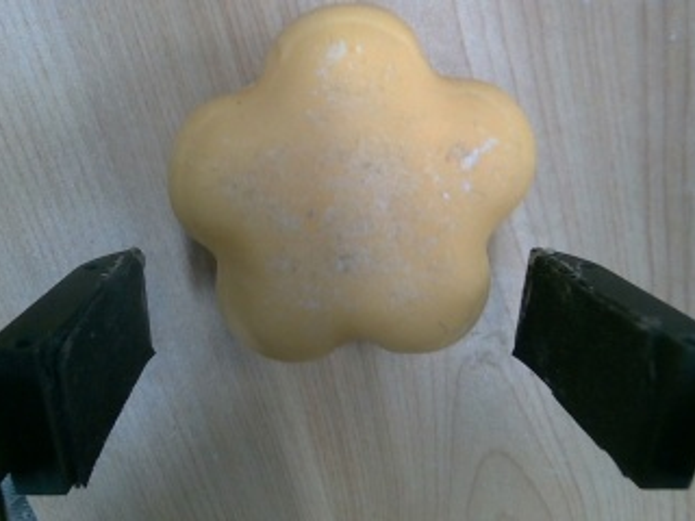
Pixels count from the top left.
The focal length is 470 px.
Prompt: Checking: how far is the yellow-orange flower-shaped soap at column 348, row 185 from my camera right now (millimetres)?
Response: about 69 millimetres

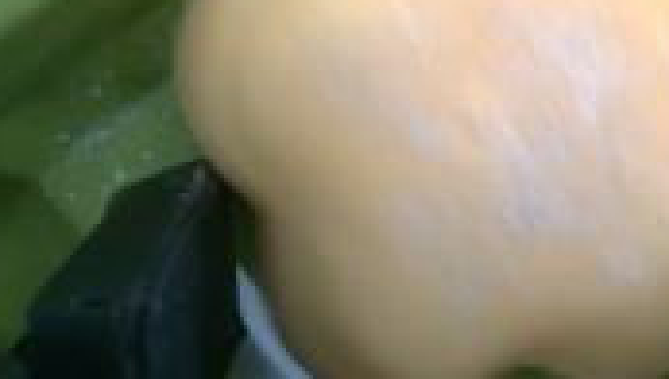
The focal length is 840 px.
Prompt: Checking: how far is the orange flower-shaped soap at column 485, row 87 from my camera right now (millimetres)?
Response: about 63 millimetres

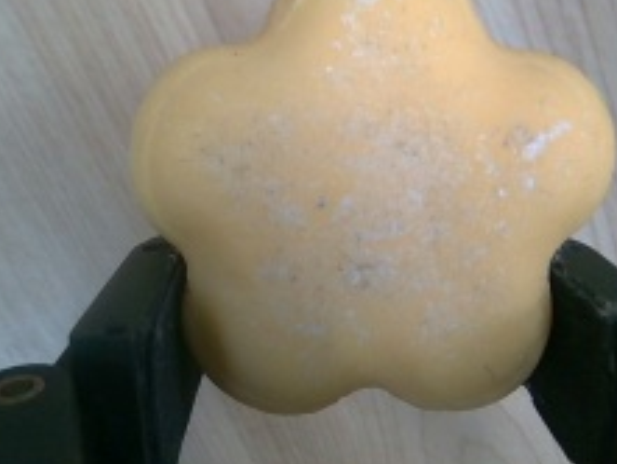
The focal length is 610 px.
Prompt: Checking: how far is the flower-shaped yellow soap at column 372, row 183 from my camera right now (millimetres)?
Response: about 67 millimetres

